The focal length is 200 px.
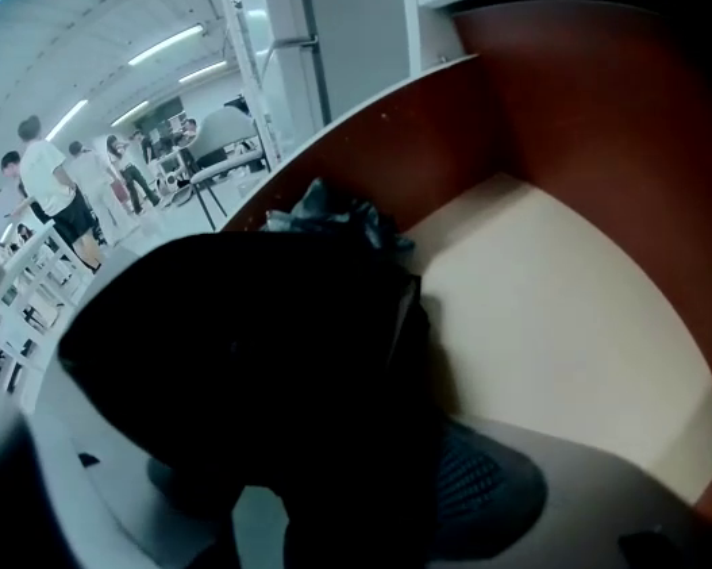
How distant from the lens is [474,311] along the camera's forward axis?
111 millimetres

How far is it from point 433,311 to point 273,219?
11.3 cm

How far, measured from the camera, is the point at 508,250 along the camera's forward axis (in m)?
0.121

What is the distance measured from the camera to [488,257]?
0.125 metres

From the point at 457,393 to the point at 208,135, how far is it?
1.662 metres

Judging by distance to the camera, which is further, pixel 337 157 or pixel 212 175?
pixel 212 175

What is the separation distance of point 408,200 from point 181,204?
3.103 m

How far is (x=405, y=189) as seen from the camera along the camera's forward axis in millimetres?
142

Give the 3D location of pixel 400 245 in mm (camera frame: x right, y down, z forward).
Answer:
(30, -27, 137)

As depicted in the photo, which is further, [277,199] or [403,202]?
[403,202]

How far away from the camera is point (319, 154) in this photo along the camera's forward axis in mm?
109

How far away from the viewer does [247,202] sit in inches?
4.41

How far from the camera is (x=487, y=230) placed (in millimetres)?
135

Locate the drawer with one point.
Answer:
(566,108)

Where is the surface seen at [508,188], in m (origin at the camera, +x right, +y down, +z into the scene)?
(0.128, -0.083, 0.146)

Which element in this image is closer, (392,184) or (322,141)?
(322,141)

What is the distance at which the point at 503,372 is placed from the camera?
3.41 inches

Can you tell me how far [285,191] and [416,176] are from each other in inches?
3.58
